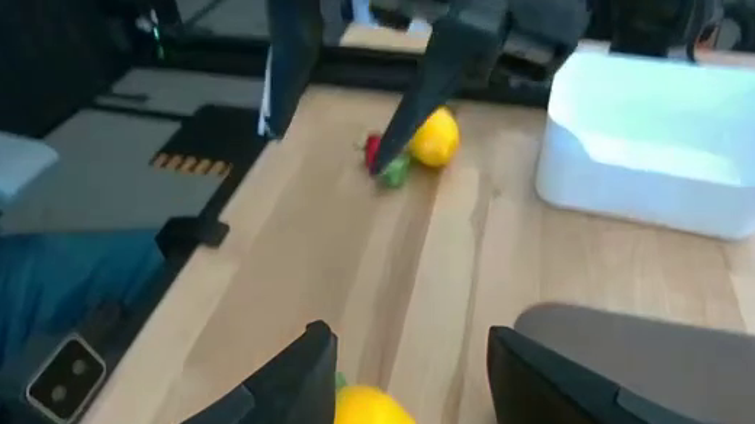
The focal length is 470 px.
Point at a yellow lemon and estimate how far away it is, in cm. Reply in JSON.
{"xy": [434, 143], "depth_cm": 42.9}
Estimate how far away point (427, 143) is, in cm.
42.9
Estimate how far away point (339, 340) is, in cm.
33.3
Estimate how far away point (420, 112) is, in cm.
21.6
